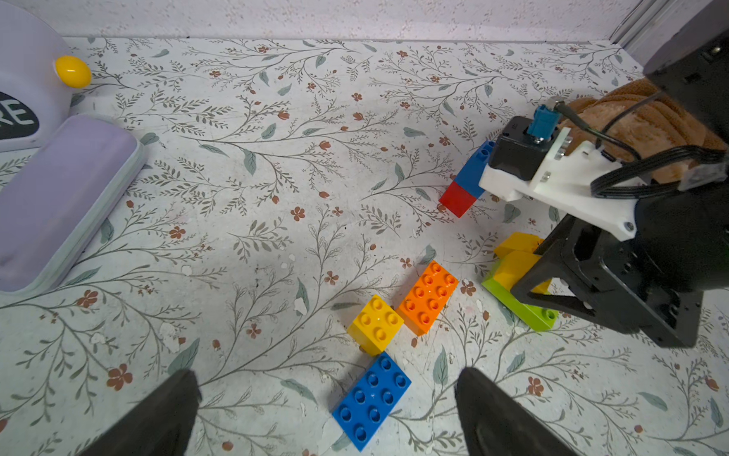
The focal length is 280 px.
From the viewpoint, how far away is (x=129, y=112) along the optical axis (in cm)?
32.2

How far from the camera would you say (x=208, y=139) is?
325 mm

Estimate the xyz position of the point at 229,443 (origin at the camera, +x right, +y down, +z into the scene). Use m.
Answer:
(-0.104, 0.154, 0.203)

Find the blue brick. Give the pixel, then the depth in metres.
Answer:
(370, 402), 0.223 metres

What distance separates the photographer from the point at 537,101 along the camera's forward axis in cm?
48.0

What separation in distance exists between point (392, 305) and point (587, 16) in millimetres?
719

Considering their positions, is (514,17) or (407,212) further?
(514,17)

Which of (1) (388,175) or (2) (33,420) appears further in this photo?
(1) (388,175)

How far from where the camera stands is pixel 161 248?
257mm

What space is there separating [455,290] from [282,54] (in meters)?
0.41

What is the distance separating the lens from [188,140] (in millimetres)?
319

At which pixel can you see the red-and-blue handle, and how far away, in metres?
[465, 184], 0.310 metres

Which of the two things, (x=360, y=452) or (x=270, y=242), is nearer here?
(x=360, y=452)

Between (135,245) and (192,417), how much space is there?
0.24 metres

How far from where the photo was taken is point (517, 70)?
0.51 metres

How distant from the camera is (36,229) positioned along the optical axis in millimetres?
202

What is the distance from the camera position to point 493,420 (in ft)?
0.26

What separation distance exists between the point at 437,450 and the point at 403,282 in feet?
0.43

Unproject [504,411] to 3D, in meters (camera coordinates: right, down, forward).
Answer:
(0.036, 0.044, 0.076)
